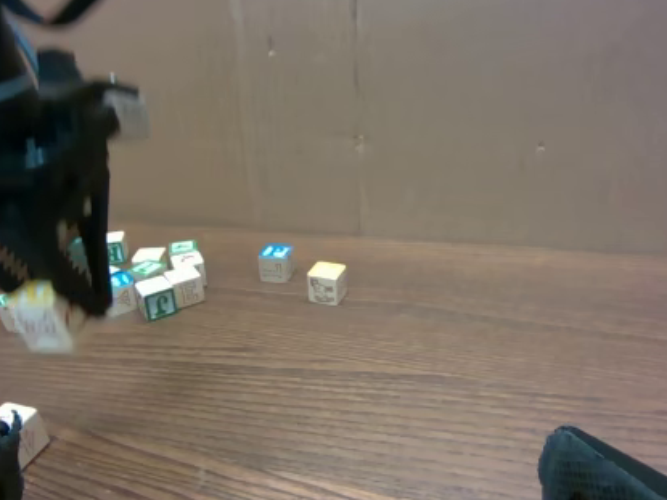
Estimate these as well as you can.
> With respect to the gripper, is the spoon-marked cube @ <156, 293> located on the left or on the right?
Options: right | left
left
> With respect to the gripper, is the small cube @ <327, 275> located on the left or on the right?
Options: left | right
right
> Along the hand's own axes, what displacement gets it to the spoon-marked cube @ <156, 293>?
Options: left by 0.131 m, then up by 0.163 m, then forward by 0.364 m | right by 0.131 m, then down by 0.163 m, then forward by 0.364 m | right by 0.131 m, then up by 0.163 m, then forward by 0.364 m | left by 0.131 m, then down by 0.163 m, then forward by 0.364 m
left by 0.131 m, then down by 0.163 m, then forward by 0.364 m
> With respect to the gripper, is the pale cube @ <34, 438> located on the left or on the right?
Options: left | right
left
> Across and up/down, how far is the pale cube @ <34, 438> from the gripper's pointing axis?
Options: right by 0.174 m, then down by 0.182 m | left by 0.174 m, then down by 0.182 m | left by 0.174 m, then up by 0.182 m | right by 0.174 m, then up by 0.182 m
left by 0.174 m, then down by 0.182 m
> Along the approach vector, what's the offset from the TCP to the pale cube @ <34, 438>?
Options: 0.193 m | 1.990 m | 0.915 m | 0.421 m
0.193 m
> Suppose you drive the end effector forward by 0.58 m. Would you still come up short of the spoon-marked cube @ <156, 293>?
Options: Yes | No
No
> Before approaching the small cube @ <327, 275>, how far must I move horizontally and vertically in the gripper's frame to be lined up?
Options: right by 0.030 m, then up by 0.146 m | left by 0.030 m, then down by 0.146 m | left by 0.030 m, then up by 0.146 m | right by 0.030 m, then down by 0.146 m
right by 0.030 m, then down by 0.146 m
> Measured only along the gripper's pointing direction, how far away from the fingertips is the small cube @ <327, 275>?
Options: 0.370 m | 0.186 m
0.370 m
